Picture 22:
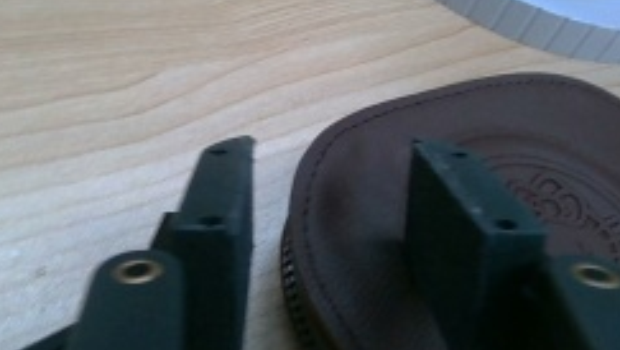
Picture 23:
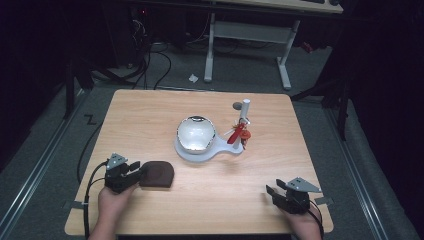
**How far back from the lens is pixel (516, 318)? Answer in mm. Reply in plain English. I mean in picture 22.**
Somewhere near 76 mm.

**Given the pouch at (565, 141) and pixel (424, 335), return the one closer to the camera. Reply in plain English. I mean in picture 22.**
It looks like pixel (424, 335) is nearer.

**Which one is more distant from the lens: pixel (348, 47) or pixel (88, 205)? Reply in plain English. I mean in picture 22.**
It would be pixel (348, 47).

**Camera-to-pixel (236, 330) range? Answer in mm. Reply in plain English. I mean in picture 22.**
78 mm from the camera.

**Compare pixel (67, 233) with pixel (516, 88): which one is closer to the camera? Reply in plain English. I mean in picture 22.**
Pixel (67, 233), I think.

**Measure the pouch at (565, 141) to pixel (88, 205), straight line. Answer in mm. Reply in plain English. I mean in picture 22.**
The distance is about 117 mm.

